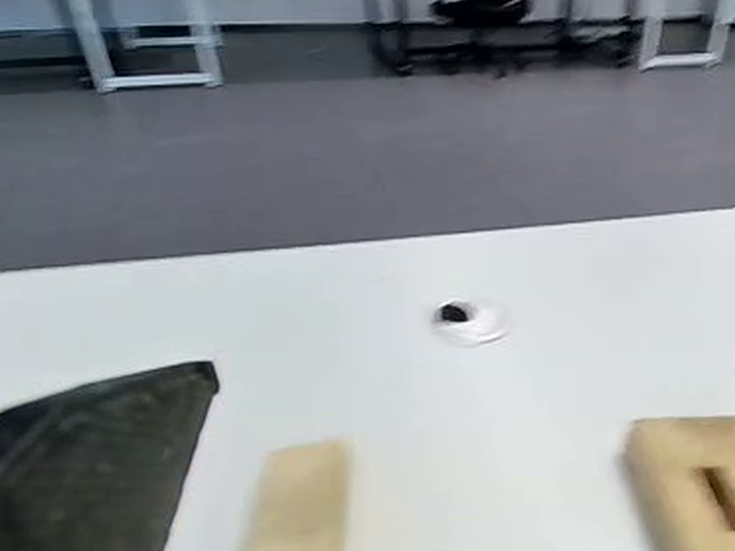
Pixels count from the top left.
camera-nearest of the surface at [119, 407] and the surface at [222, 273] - The surface at [119, 407].
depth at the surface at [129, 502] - 7 centimeters.
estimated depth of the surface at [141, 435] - 8 centimeters.
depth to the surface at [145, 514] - 8 centimeters.
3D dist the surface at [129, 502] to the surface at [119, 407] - 1 centimeter.
